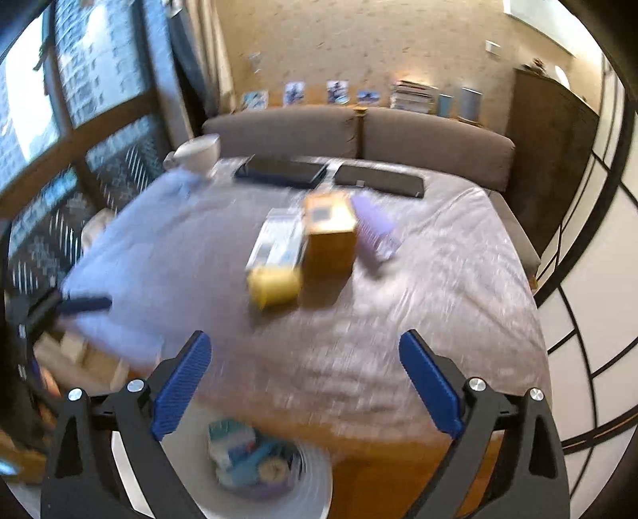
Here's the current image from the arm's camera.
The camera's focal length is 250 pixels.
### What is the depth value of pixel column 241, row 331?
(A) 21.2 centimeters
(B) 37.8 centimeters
(A)

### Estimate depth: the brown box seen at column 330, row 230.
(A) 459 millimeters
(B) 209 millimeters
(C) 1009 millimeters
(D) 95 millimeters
(B)

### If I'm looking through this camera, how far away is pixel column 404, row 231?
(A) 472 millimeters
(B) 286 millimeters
(B)

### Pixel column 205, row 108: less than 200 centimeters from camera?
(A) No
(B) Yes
(B)

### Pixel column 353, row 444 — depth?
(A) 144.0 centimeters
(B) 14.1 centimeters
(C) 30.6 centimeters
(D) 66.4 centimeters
(B)

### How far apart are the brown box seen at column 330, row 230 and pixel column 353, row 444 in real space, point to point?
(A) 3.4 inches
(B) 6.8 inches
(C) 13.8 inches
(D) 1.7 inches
(B)

